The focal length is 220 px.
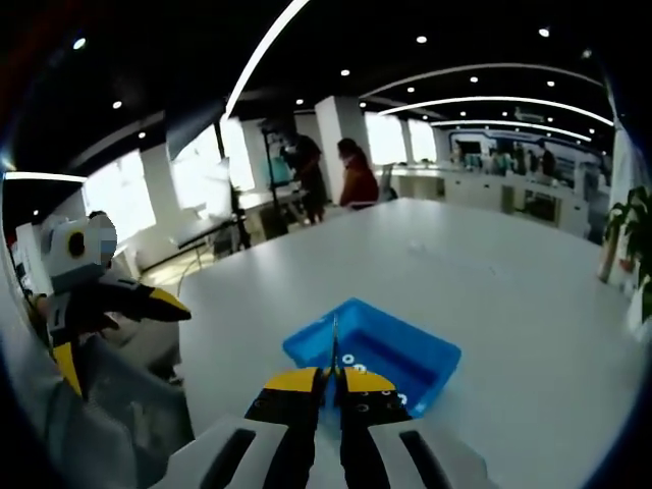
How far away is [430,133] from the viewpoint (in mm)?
5229

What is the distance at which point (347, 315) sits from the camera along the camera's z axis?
28.9 cm

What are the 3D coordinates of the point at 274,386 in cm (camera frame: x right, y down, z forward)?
(-2.2, 5.2, 7.8)

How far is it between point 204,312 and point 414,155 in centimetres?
642.5

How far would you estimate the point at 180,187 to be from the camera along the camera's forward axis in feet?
11.18

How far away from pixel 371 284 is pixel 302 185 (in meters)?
2.33

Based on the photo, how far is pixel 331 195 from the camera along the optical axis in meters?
4.42

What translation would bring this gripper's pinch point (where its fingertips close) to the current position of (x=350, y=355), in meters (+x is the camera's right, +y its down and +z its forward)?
(0.026, 0.061, 0.140)

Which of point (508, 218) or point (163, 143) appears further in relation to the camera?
point (163, 143)

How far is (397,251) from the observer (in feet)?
1.76

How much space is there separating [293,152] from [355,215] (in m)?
1.80

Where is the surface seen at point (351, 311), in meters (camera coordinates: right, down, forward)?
(0.033, 0.067, 0.291)

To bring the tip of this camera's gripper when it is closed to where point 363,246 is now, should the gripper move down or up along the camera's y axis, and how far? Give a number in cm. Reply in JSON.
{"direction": "up", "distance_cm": 10.8}

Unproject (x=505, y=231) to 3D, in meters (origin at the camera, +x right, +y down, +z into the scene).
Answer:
(0.596, -0.103, 0.538)

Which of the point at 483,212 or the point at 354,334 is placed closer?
the point at 354,334

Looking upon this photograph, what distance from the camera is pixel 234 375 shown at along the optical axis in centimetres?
25.4

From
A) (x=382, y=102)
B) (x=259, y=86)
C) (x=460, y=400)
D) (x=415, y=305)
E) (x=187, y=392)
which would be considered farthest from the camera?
(x=382, y=102)

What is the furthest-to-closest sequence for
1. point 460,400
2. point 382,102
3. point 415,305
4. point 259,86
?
point 382,102
point 259,86
point 415,305
point 460,400

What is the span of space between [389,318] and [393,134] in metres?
5.96

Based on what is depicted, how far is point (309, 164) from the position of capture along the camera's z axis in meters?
2.40

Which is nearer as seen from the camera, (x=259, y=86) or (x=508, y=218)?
(x=508, y=218)

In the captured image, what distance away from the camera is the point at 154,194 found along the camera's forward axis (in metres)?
3.13

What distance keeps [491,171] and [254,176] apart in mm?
5364

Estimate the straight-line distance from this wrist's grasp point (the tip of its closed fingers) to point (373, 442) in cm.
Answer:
8.1

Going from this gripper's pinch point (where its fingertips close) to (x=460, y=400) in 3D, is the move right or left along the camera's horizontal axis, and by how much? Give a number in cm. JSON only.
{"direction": "right", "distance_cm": 14.3}

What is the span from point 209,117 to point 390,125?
5552 millimetres

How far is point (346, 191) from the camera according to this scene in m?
1.79
